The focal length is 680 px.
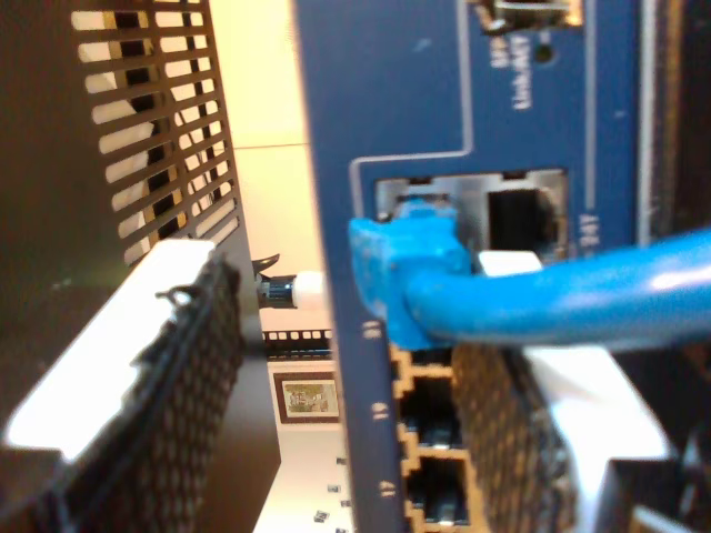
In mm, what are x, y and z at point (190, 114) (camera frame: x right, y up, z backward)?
(-112, 96, -438)

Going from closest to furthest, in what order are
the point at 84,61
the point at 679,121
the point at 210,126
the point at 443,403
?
the point at 679,121 < the point at 443,403 < the point at 84,61 < the point at 210,126

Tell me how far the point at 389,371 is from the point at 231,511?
418 mm

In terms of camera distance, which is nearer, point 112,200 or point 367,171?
point 367,171

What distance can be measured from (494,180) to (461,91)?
0.043 ft

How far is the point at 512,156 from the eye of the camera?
0.093 metres

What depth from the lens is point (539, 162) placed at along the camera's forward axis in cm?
9.3

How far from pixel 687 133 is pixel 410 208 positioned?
36 millimetres

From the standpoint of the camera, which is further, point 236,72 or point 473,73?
point 236,72

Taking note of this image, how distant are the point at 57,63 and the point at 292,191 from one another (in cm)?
219.8

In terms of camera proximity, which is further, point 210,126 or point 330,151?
point 210,126

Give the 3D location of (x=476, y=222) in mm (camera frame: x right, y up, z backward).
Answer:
(16, 6, -98)

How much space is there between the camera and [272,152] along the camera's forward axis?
244.4 centimetres

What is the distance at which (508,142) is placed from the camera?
0.092 m

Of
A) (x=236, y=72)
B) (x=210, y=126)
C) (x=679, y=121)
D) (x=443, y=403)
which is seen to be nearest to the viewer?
(x=679, y=121)

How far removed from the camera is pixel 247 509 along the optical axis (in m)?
0.515

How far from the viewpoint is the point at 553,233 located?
96mm

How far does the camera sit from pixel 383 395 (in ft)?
0.360

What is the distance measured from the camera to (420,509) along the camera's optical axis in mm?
117

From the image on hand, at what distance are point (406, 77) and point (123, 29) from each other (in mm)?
307

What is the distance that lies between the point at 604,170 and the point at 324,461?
8.814 feet

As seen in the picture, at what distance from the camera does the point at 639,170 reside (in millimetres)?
90

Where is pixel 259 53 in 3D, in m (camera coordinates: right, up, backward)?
(-0.357, 0.721, -2.330)
